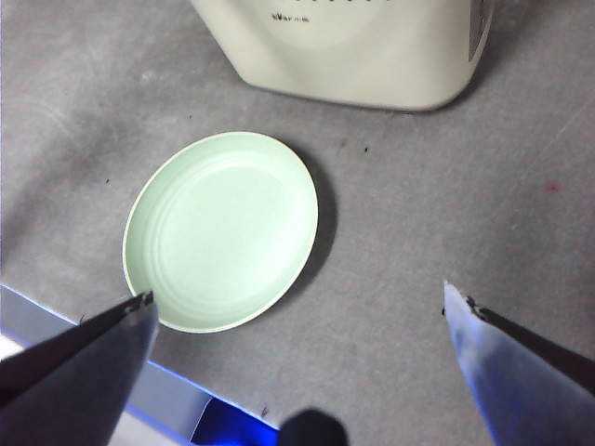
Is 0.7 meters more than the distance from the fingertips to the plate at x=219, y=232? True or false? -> True.
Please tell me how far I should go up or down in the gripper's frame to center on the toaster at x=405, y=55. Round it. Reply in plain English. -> The TCP, moving up or down in the gripper frame to center on the toaster at x=405, y=55, needs to go 3 inches up.
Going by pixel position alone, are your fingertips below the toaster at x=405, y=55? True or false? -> True.
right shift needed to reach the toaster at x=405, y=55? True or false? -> True.
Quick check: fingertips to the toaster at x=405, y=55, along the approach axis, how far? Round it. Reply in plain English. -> Counting only the direction the gripper points, the toaster at x=405, y=55 is ahead of the jaw tips by 9 inches.
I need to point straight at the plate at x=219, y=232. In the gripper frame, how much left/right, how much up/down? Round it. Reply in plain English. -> The sideways and vertical offset from the gripper's axis to the plate at x=219, y=232 is 3 inches left and 3 inches down.
